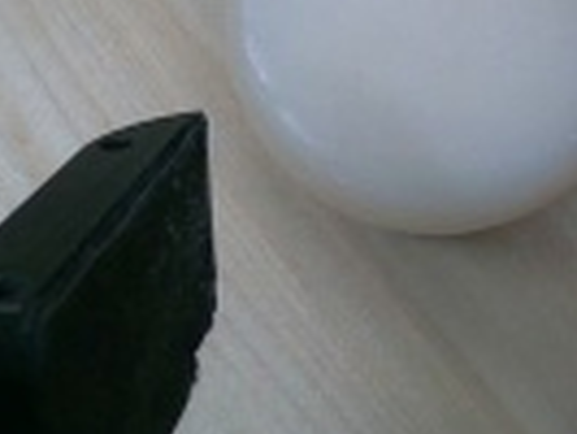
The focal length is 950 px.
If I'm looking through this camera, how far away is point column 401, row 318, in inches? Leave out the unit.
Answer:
6.7
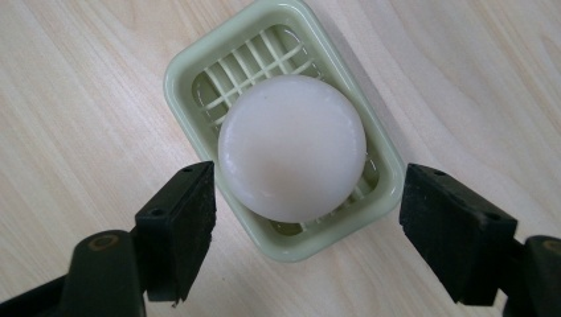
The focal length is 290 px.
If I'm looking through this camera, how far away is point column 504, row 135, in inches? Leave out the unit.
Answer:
6.4
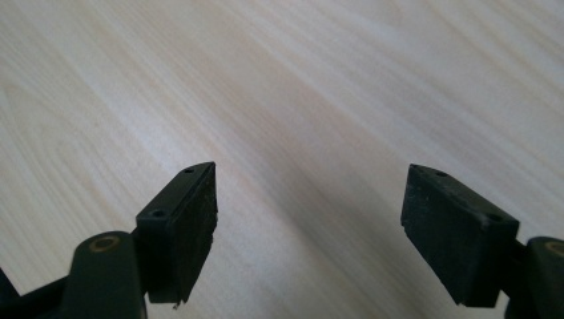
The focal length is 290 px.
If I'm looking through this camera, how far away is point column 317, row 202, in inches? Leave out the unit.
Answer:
5.2
